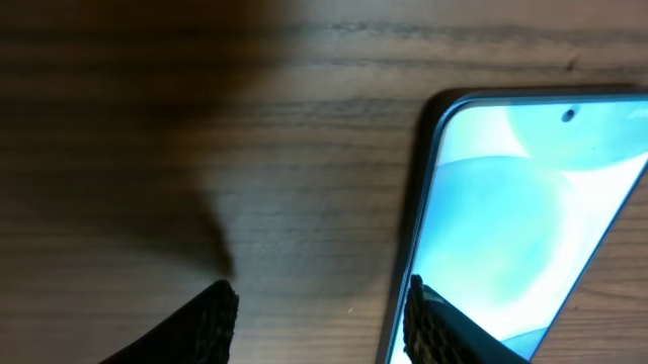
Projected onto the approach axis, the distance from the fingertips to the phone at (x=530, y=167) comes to 0.015 metres.
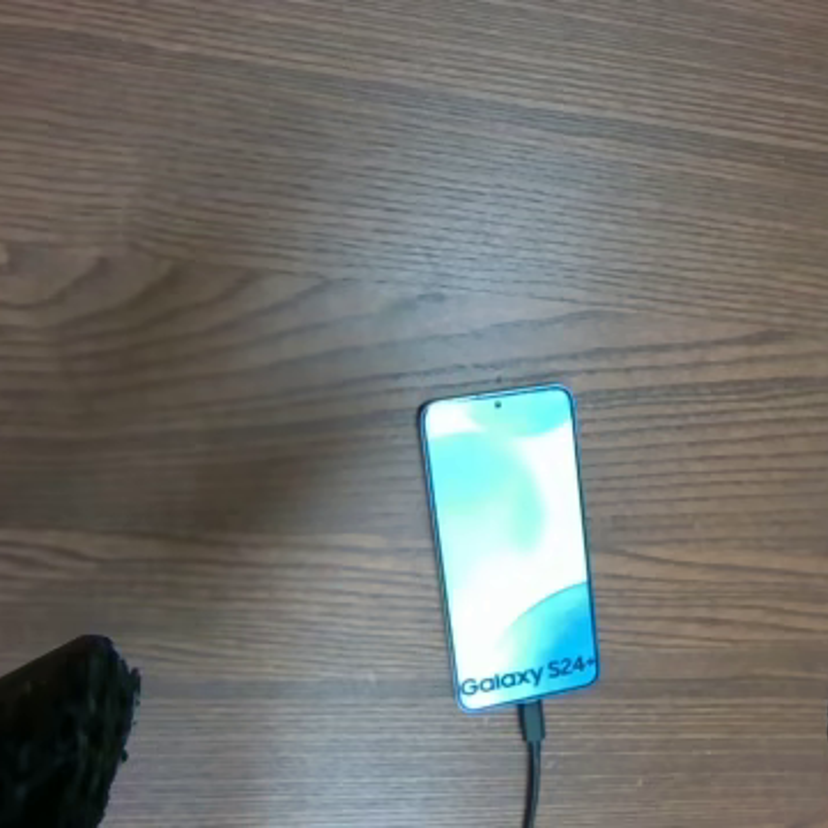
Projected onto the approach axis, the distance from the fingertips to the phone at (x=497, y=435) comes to 0.249 metres.
